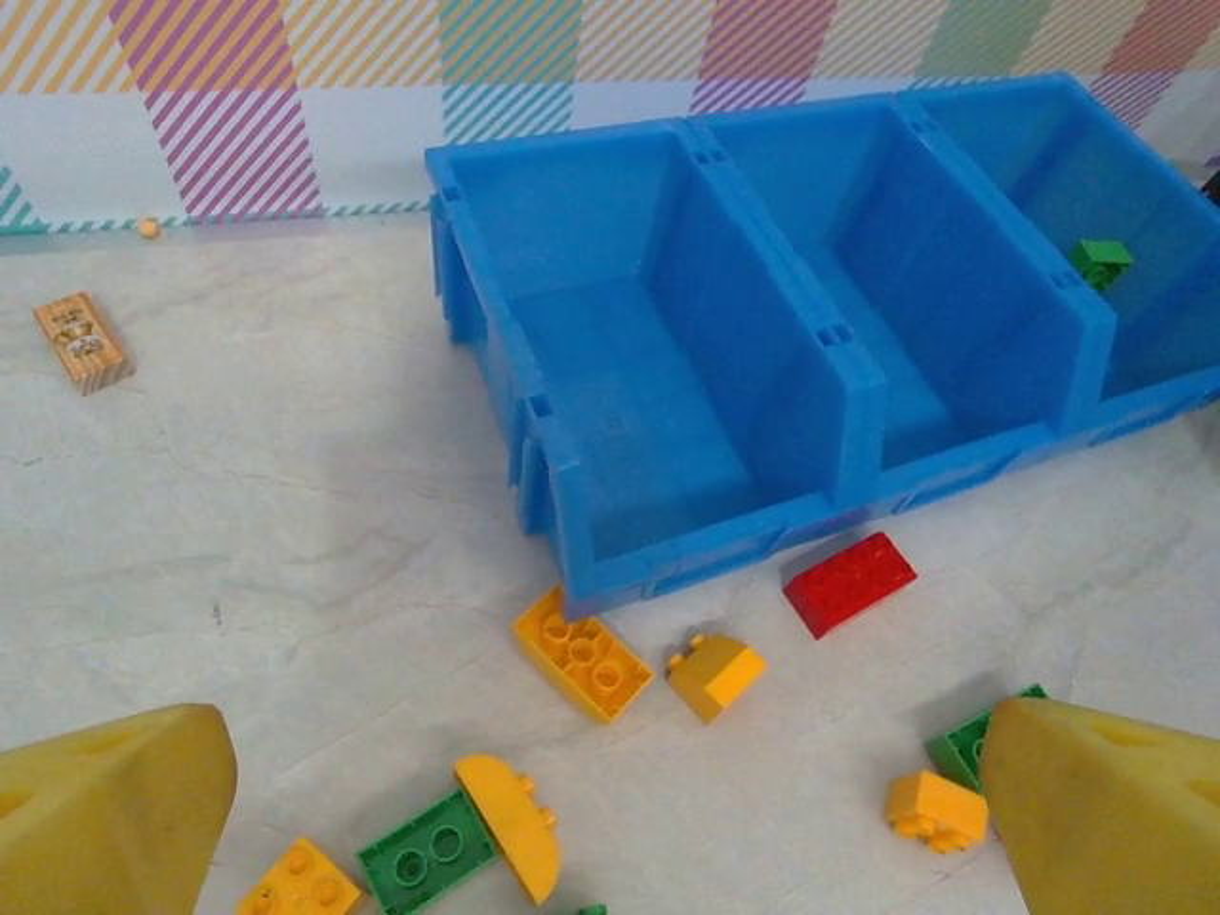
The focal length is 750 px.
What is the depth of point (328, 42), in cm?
43.6
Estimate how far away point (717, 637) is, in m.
0.366
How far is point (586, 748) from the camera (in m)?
0.348
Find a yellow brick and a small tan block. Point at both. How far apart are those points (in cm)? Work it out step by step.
Yellow brick: pixel (929, 809), depth ≈ 32.4 cm
Small tan block: pixel (73, 325), depth ≈ 41.5 cm
Offset in the image plane ≈ 49.5 cm
Depth offset = 41.5 - 32.4 = 9.1 cm
Distance = √(offset in the image plane² + depth offset²) = √(49.5² + 9.1²) = 50.3 cm
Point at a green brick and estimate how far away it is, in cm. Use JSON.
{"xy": [412, 866], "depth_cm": 30.1}
